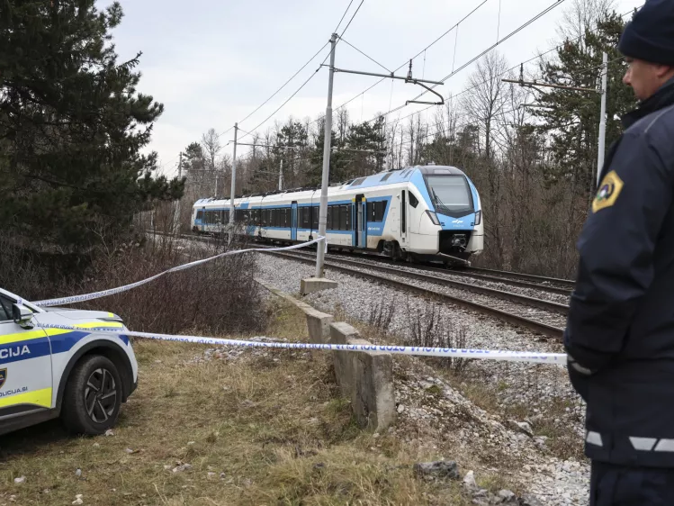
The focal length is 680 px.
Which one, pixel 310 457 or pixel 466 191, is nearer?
pixel 310 457

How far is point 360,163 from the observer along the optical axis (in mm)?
61558

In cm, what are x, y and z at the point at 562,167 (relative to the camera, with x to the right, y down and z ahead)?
(1068, -406, 3173)

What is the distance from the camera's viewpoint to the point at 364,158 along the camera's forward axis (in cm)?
6238

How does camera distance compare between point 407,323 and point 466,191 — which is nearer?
point 407,323

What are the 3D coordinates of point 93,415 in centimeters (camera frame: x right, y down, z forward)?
(-200, 134, 567)

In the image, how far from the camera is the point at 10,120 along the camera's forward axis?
44.1ft

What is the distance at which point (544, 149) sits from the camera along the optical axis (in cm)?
3241

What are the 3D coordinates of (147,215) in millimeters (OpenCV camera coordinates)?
(-4277, -842, 15516)

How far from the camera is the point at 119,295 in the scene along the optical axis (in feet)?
37.3

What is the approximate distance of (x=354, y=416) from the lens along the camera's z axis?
18.7ft

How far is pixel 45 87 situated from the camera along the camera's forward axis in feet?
43.7

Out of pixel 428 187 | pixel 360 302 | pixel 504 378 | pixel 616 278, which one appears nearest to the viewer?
pixel 616 278

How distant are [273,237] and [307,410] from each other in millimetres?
29263

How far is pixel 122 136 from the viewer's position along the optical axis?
1461cm

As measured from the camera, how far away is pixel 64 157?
1385 centimetres

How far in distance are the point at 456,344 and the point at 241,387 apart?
3.57 meters

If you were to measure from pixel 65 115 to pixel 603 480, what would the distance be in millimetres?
14139

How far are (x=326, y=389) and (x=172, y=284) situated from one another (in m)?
5.99

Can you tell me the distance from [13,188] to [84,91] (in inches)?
107

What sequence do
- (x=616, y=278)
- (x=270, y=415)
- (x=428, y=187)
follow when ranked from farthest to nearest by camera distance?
1. (x=428, y=187)
2. (x=270, y=415)
3. (x=616, y=278)

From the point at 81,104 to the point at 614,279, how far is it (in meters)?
13.7

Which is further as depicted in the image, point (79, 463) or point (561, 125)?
point (561, 125)
